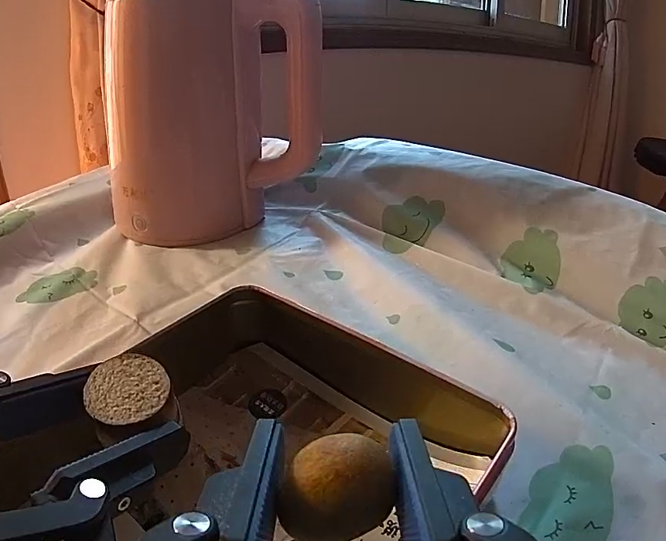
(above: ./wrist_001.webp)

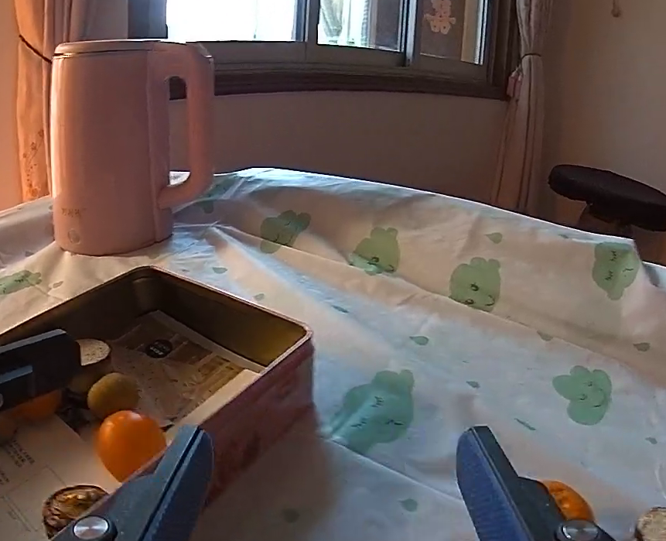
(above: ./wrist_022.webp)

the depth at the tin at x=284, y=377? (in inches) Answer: 9.0 inches
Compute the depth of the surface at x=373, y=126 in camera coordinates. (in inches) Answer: 65.6 inches
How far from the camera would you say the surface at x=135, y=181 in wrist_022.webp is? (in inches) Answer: 17.1 inches
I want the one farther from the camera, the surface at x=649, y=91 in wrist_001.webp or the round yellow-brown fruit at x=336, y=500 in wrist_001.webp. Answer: The surface at x=649, y=91 in wrist_001.webp
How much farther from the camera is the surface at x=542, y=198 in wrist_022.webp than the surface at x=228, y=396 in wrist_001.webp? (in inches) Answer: 82.1 inches
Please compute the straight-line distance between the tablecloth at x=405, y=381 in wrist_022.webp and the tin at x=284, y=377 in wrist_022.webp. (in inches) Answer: 3.4 inches
